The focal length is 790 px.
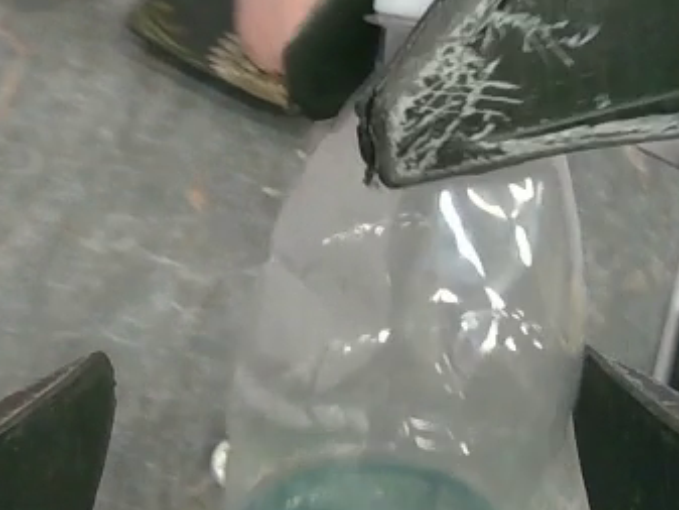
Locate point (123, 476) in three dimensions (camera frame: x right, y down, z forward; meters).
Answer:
(-0.131, 0.135, 0.477)

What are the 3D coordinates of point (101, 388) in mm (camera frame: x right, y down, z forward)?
(-44, 24, 145)

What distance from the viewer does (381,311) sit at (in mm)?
116

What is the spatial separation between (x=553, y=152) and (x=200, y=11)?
63.8 cm

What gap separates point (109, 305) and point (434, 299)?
0.457 metres

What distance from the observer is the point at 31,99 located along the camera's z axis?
0.624 metres

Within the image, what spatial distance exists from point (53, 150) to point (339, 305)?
0.537m

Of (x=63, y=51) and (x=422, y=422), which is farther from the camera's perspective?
(x=63, y=51)

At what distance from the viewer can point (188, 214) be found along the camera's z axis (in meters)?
0.592

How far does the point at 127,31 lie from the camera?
2.249 ft

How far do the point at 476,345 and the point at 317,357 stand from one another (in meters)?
0.024

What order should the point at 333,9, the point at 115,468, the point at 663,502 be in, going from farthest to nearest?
the point at 115,468 → the point at 333,9 → the point at 663,502

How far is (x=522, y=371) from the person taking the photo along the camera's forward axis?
0.396 ft

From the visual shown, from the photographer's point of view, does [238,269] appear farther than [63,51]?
No

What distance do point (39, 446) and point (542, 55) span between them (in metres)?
0.089

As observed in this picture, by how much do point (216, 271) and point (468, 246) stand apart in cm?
46.8

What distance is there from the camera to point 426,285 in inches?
4.53

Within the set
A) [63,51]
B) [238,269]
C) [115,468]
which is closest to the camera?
[115,468]

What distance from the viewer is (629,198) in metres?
0.689

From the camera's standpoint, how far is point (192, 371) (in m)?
0.524

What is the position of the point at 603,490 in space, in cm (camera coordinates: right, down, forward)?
(4.4, 3.9, 13.0)

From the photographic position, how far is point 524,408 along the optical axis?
124 mm

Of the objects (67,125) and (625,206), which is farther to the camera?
(625,206)
